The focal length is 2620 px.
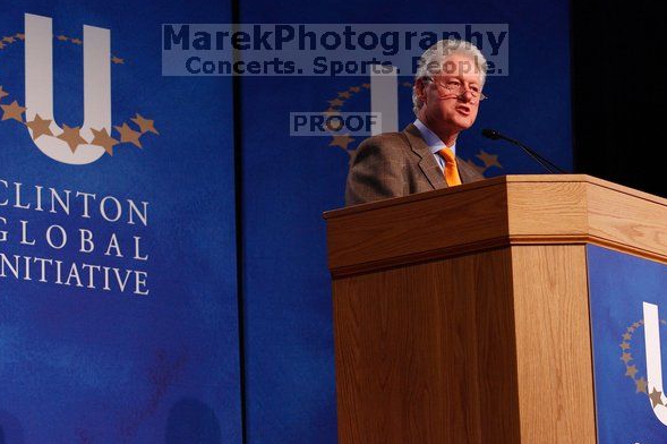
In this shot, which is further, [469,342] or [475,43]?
[475,43]

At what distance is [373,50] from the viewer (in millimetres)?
9882

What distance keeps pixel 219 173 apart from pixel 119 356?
98 cm

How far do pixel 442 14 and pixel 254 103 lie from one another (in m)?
0.92

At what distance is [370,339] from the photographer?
5.57 meters

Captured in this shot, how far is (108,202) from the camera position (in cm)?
887

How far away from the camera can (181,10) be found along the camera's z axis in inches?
372

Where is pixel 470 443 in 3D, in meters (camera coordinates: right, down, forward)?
(0.27, 0.43, 5.14)

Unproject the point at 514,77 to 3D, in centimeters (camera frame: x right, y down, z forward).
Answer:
(70, -56, 1009)

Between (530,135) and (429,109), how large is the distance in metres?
2.80

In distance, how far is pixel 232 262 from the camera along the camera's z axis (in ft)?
30.3

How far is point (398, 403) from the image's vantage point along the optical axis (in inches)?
214

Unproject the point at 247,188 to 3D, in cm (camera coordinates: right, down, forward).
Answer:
(-31, -12, 945)

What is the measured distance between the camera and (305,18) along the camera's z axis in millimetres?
9765

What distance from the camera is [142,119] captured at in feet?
30.1

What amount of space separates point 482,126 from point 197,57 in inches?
47.2

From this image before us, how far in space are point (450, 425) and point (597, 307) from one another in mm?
380

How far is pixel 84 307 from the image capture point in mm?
8602

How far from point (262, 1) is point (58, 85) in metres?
1.13

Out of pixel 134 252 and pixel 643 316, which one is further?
pixel 134 252
